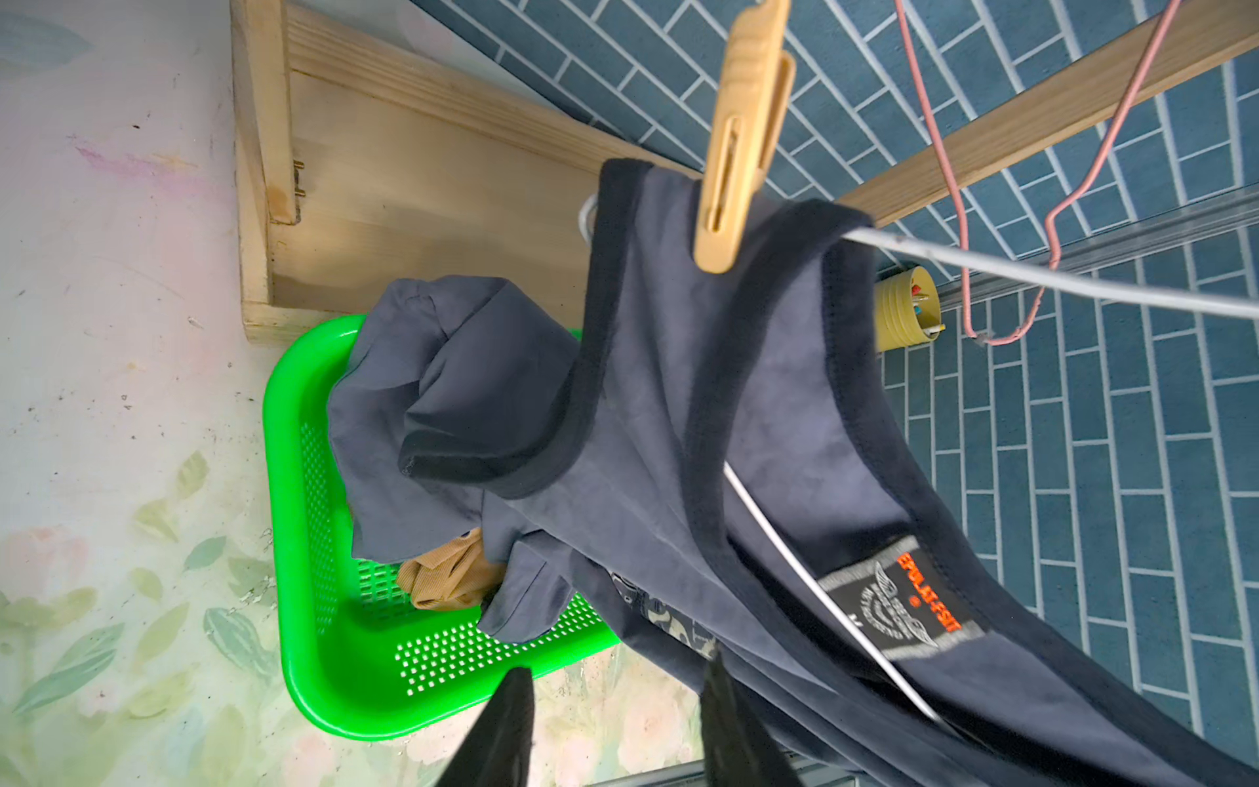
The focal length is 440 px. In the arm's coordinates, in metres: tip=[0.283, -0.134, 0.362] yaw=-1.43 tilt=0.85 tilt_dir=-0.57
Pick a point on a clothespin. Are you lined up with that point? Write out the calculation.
Clothespin: at (745, 165)
Spot straight below the gripper: (383, 543)
Offset right in the picture: about 0.030 m
Offset up in the picture: about 0.115 m
Picture right, in the arm's axes = (cos(yaw), sin(yaw)) = (cos(-1.43), sin(-1.43)) = (0.140, -0.990)
Picture up, in the arm's axes = (-sin(yaw), cos(yaw)) = (0.990, 0.140)
Move = offset right * picture right + offset up * picture up = 0.030 * (0.140, -0.990) + 0.115 * (0.990, 0.140) = (0.118, -0.014) m
Goal = tip + move = (0.283, -0.134) + (0.118, -0.014) = (0.401, -0.148) m
Distance to move = sqrt(0.118^2 + (-0.014)^2) = 0.119 m
Lined up (within 0.02 m)? 0.119 >= 0.02, so no
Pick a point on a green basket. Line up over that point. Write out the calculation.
Green basket: at (387, 667)
Spot straight below the gripper: (383, 543)
Offset right in the picture: about 0.011 m
Offset up in the picture: about -0.087 m
Picture right, in the arm's axes = (cos(yaw), sin(yaw)) = (cos(-1.43), sin(-1.43)) = (0.140, -0.990)
Picture up, in the arm's axes = (-sin(yaw), cos(yaw)) = (0.990, 0.140)
Move = offset right * picture right + offset up * picture up = 0.011 * (0.140, -0.990) + (-0.087) * (0.990, 0.140) = (-0.085, -0.023) m
Goal = tip + move = (0.283, -0.134) + (-0.085, -0.023) = (0.198, -0.157) m
Distance to move = sqrt((-0.085)^2 + (-0.023)^2) = 0.088 m
Lined up to begin with (within 0.02 m)? 0.088 >= 0.02, so no
